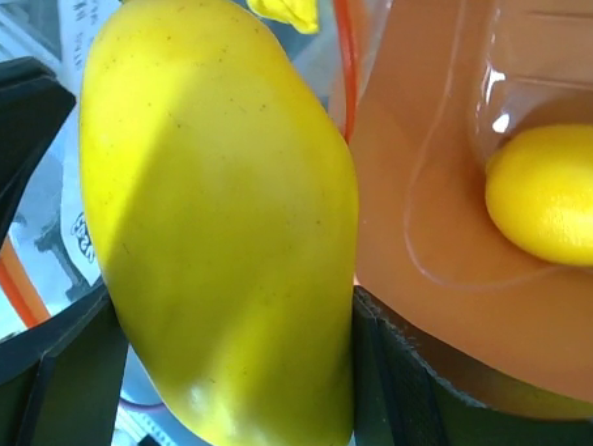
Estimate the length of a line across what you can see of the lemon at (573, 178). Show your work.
Actual size ~ 6.7 cm
Opposite edges: (573, 124), (573, 264)
Size in pixels = 264 - 124 = 140 px
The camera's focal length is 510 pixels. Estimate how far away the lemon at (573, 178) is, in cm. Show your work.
Depth = focal length * actual size / size in pixels = 510 * 6.7 / 140 = 24.4 cm
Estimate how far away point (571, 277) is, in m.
0.258
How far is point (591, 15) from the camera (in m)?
0.246
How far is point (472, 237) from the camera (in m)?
0.267
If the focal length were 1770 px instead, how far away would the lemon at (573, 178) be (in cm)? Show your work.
Depth = focal length * actual size / size in pixels = 1770 * 6.7 / 140 = 84.7 cm
